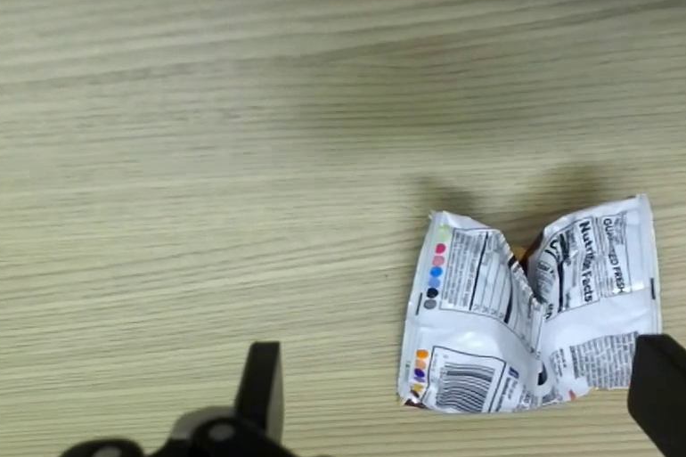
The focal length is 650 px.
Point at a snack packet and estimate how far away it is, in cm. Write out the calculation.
Pixel: (525, 323)
Opposite edges: (406, 317), (658, 296)
Size in the image = √((658 − 406)² + (317 − 296)²) = 253 px
Real size ≈ 11.2 cm
Depth = focal length × real size ÷ size in the image = 650 × 11.2 ÷ 253 = 28.8 cm
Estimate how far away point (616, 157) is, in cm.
29.3
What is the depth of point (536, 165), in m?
0.295
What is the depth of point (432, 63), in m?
0.277
